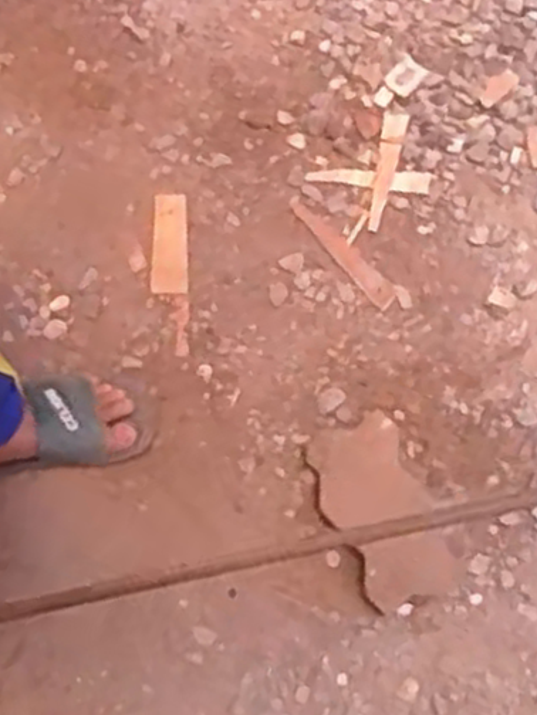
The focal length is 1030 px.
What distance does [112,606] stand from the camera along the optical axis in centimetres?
117.2

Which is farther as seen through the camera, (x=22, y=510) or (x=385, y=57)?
(x=385, y=57)

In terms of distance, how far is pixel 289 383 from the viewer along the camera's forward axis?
1.24 m

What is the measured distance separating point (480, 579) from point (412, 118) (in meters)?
0.58

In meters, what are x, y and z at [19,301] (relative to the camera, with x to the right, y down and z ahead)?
(-0.306, -0.071, 1.276)

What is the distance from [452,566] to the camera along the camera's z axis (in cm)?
112.8

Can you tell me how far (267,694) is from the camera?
1143 mm

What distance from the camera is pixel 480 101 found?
1326 millimetres

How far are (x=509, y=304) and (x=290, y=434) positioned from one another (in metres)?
0.32

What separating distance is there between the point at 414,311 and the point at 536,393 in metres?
0.18

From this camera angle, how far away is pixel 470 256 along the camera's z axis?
1292mm

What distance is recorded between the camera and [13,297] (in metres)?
1.28

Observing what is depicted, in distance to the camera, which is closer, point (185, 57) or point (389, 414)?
point (389, 414)

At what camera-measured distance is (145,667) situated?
3.794ft

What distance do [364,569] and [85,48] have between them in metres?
0.76

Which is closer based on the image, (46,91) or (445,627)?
(445,627)

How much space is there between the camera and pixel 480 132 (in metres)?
1.32

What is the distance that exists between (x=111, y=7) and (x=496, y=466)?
780 mm

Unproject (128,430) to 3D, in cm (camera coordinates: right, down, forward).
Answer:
(-15.7, 8.0, 117.4)

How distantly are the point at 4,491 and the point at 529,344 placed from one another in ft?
2.12

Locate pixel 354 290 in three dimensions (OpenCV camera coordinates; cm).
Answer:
(10.6, -8.4, 127.2)
